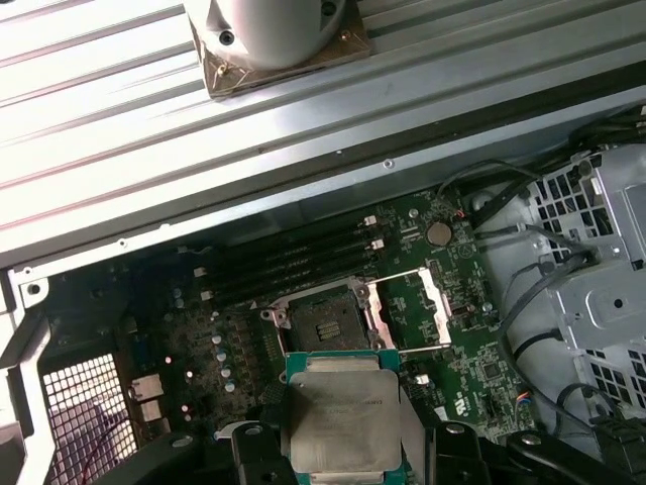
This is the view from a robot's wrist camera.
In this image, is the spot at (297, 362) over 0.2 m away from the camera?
No
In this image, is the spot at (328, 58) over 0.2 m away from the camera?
Yes
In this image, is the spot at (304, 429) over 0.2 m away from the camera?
No
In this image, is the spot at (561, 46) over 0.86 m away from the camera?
No
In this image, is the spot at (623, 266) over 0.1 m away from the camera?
Yes
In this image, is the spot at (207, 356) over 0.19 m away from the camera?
Yes
